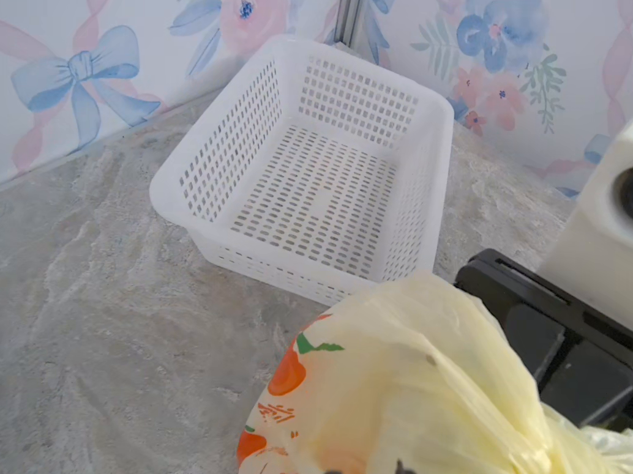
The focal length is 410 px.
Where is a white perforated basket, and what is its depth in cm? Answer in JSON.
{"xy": [300, 181], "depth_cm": 54.5}
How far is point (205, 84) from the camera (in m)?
0.62
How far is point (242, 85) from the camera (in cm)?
46.9
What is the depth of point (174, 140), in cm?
53.7
